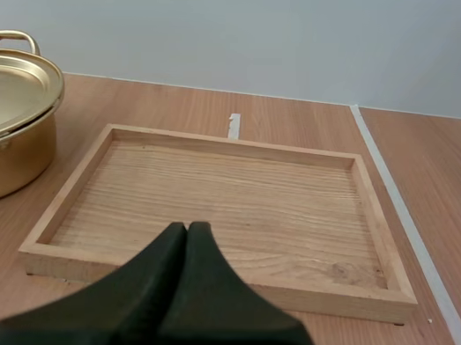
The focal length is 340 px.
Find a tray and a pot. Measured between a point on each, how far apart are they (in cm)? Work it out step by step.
Tray: pixel (294, 216), depth ≈ 28.9 cm
Pot: pixel (3, 93), depth ≈ 28.2 cm
Gap across the image ≈ 26.4 cm
Depth gap = 28.9 − 28.2 = 0.7 cm
Straight-line distance = √(gap across the image² + depth gap²) = √(26.4² + 0.7²) = 26.4 cm
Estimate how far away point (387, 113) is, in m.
0.473
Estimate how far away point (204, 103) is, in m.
0.450
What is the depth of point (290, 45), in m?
0.436
